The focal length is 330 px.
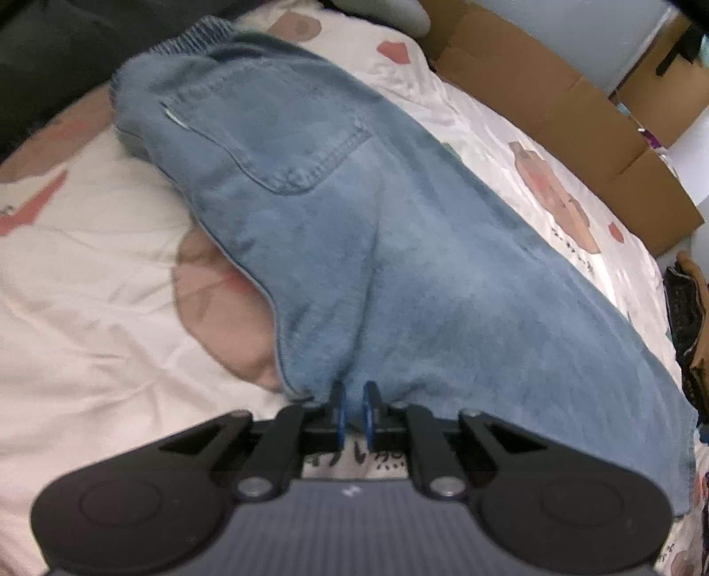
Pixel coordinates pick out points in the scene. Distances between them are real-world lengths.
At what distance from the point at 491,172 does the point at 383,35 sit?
1.031ft

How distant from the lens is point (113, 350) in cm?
15.2

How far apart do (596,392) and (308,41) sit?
604 millimetres

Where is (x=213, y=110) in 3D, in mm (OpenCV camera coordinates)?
(-121, -176, 230)

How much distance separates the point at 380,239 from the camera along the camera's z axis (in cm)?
24.0

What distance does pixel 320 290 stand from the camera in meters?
0.19

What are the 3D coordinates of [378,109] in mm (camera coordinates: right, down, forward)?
(29, -217, 304)

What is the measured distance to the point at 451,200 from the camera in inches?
12.03

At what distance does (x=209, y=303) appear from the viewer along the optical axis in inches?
7.40

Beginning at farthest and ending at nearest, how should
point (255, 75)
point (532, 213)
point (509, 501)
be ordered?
1. point (532, 213)
2. point (255, 75)
3. point (509, 501)

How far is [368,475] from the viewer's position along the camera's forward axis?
175mm

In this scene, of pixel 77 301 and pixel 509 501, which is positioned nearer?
pixel 509 501

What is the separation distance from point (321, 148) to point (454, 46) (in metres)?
0.63

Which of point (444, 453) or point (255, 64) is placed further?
point (255, 64)

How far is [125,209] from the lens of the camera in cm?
19.7

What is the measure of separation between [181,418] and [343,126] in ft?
0.91

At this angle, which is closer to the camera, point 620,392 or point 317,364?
point 317,364

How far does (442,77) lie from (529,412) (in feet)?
2.46

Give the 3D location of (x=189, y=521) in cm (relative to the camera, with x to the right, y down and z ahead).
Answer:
(-2.9, 3.8, 4.5)

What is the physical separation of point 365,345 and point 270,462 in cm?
13.2

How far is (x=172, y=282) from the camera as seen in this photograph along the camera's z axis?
0.19 meters

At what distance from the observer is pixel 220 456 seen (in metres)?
0.07

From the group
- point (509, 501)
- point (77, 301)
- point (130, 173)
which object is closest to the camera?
point (509, 501)
